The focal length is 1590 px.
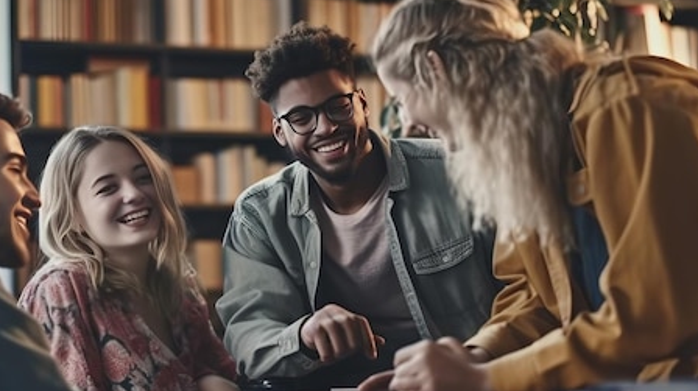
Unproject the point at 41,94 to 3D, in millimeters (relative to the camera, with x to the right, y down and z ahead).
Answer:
(-1207, -397, 6240)

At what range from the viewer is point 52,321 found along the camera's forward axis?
9.87 feet

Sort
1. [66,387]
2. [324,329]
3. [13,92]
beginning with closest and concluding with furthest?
1. [66,387]
2. [324,329]
3. [13,92]

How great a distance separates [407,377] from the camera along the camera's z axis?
232 cm

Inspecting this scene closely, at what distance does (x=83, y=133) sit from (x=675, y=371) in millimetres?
1516

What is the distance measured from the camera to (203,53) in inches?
262

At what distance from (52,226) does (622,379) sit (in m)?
1.39

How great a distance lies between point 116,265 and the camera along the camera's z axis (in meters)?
3.18

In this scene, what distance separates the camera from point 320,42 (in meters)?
3.48

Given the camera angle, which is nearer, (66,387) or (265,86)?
(66,387)

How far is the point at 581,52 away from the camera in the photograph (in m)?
2.49

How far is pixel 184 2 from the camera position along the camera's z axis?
658 cm

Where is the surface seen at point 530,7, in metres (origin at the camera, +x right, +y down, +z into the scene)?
(0.59, -0.61, 5.17)

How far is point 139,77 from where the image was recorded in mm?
6446

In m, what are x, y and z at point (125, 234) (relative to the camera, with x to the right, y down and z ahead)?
(-0.45, 0.08, 3.19)

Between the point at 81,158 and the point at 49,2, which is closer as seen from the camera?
the point at 81,158

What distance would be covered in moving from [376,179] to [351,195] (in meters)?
0.07

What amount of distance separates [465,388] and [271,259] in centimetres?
123

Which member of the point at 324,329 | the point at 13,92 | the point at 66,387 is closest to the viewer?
the point at 66,387

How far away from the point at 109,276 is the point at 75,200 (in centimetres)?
20

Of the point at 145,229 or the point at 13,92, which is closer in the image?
the point at 145,229

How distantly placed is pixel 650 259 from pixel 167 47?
15.0 feet

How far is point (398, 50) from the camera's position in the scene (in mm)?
2533
